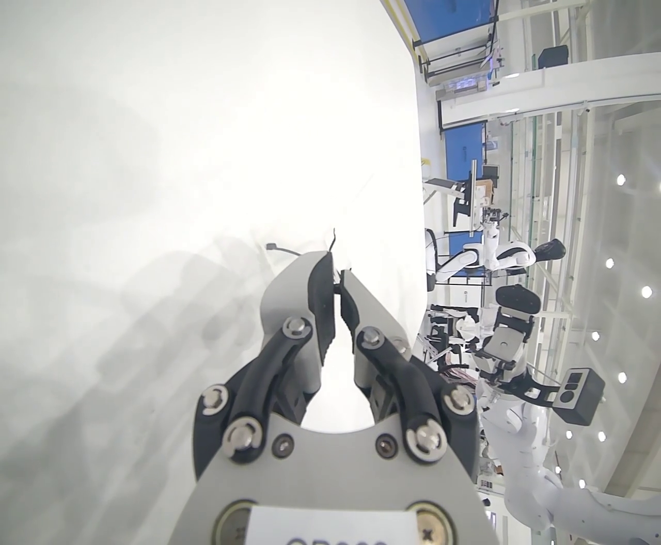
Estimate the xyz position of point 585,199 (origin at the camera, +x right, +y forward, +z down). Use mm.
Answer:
(4502, 4160, -1320)

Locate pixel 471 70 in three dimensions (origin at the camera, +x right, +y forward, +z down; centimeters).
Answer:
(222.5, 386.9, -333.8)

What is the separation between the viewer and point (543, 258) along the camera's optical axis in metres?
2.299

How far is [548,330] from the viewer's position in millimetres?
4914

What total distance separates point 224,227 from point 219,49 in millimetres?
88

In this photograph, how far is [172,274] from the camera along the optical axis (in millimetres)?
101

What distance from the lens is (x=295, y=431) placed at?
0.202ft

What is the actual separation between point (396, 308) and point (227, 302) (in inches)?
12.65

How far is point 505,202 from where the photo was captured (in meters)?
5.046

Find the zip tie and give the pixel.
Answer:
(334,238)

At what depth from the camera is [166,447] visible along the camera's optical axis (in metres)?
0.098

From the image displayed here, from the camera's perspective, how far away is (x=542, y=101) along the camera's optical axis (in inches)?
147.87

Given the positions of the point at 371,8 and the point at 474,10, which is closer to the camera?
the point at 371,8

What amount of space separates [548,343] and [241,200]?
6.754 meters

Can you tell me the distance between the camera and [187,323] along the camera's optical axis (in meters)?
0.107

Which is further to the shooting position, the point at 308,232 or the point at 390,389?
the point at 308,232

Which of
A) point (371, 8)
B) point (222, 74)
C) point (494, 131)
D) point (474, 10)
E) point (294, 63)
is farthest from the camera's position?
point (494, 131)

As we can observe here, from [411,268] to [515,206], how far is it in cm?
585.2
